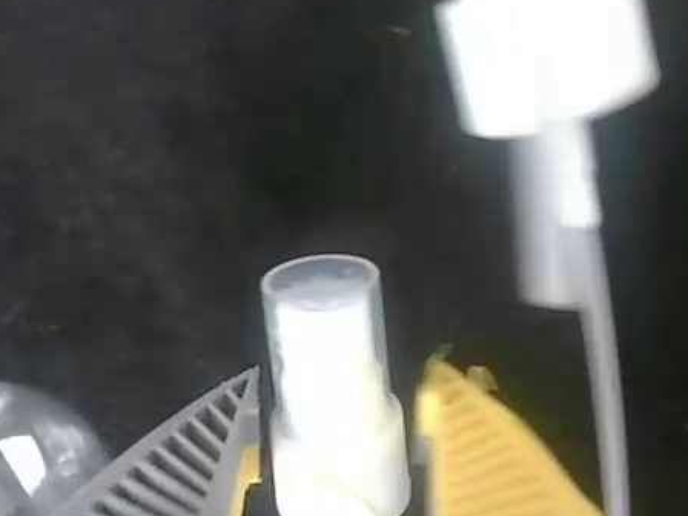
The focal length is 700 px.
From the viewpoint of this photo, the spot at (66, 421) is 125 mm away.
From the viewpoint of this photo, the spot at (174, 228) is 111 mm away.
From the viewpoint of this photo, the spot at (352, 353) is 110 mm away.
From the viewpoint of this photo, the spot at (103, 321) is 117 mm away.
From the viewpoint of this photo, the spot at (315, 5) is 99 mm away.
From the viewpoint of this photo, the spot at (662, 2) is 101 mm away.
